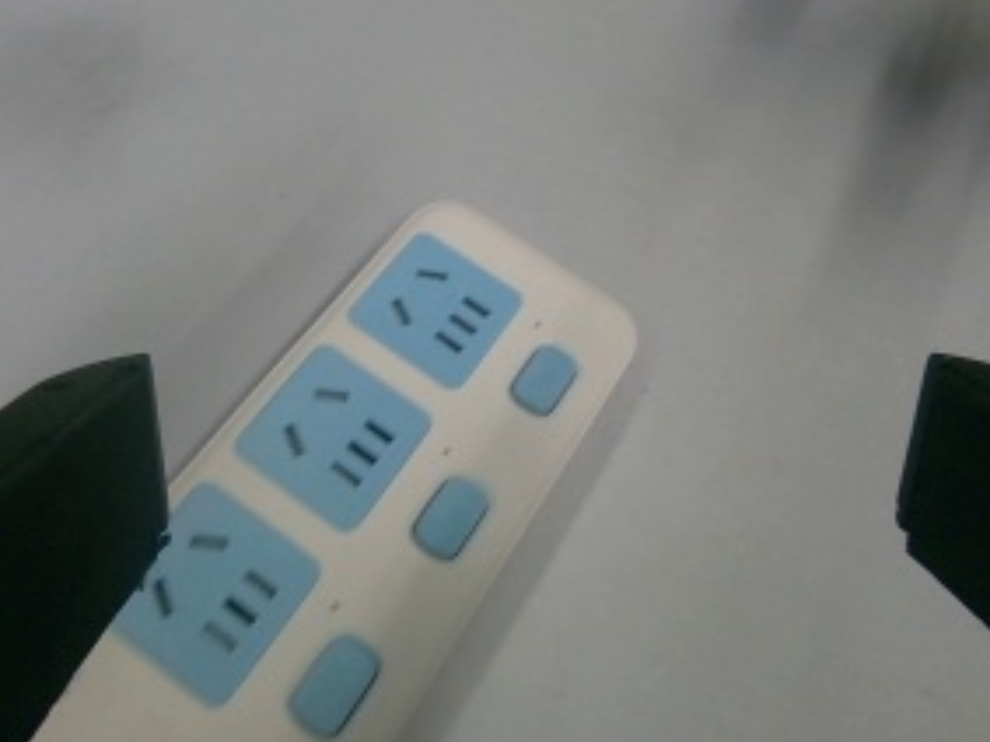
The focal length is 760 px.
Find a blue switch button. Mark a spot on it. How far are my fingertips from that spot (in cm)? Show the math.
Where the fingertips would meet: pixel (530, 372), depth ≈ 11.2 cm
Blue switch button: pixel (341, 677), depth ≈ 15.2 cm
Forward = object depth - fingertip depth = 15.2 - 11.2 = 4.0 cm
Right of the fingertips ≈ -3.4 cm
Down from the fingertips ≈ 6.4 cm
Total distance = sqrt(forward^2 + right^2 + down^2) = sqrt(4.0^2 + (-3.4)^2 + 6.4^2) = 8.3 cm
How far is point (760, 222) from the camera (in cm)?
25.6
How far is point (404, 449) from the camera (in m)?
0.174
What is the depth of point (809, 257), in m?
0.252
